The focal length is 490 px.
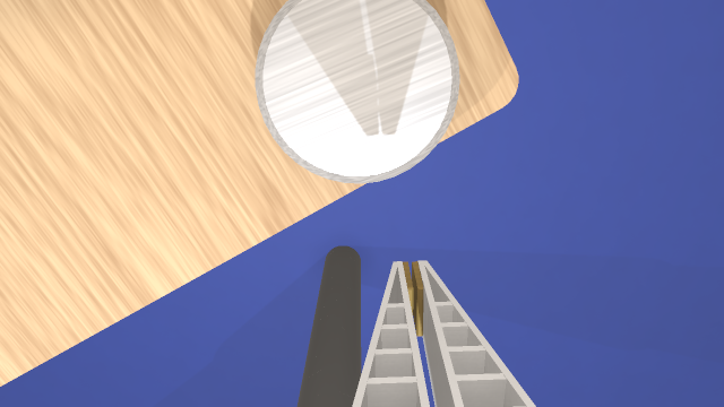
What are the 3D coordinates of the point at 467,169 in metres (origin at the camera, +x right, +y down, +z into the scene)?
(0.251, -0.082, 1.159)

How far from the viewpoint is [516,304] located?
4.098 ft

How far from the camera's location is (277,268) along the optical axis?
122.2 centimetres

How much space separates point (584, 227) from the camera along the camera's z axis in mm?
1197

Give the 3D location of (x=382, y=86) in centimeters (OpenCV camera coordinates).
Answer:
(0.9, -4.8, 19.9)

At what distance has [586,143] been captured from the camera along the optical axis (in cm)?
114.4

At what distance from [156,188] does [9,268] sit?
3.64 inches

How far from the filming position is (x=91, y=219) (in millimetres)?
250

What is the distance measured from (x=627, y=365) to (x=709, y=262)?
0.335 metres

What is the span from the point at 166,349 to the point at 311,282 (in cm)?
42.9

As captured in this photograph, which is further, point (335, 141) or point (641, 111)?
point (641, 111)

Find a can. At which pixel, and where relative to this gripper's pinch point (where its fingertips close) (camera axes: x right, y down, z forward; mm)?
(358, 85), offset (-16, -73, 49)

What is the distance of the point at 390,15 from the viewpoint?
0.192m

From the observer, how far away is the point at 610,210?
3.891ft

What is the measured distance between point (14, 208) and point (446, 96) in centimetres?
22.2

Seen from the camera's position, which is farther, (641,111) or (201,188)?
(641,111)

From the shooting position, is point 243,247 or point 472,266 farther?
point 472,266

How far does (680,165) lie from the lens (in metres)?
1.158
